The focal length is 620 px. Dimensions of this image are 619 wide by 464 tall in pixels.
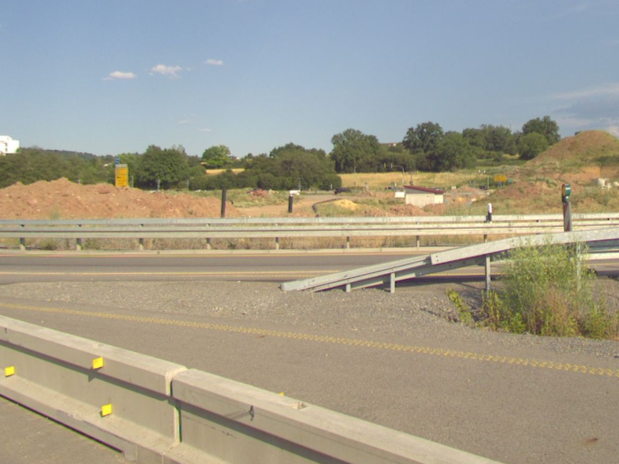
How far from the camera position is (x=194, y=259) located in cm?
1608

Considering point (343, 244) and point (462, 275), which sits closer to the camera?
point (462, 275)

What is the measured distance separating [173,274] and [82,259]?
5.34m

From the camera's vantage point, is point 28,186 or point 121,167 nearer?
point 28,186

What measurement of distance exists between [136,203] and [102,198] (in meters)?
3.22

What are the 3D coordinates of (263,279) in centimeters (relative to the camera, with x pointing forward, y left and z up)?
(1105, 77, -78)

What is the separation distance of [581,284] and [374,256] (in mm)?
8706

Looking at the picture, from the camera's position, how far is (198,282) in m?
10.8

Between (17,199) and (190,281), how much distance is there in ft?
154

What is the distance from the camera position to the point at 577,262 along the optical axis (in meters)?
7.50

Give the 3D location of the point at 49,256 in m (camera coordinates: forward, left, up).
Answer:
(18.21, 7.03, -0.60)

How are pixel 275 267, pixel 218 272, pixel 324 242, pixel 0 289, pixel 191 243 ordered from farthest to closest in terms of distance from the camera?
1. pixel 191 243
2. pixel 324 242
3. pixel 275 267
4. pixel 218 272
5. pixel 0 289

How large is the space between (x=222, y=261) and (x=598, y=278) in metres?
9.42

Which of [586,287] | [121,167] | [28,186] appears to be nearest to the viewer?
[586,287]

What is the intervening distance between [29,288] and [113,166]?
74612mm

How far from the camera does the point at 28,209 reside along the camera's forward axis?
147ft

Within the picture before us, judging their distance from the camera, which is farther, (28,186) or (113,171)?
(113,171)

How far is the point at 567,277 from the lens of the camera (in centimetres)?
774

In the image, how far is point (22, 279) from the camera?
11856 mm

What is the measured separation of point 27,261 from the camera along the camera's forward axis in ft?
54.4

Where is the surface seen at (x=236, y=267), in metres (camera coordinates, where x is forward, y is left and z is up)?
(13.87, 1.53, -0.72)

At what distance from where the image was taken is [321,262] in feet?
48.2

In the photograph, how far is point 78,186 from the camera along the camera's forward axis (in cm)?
6112
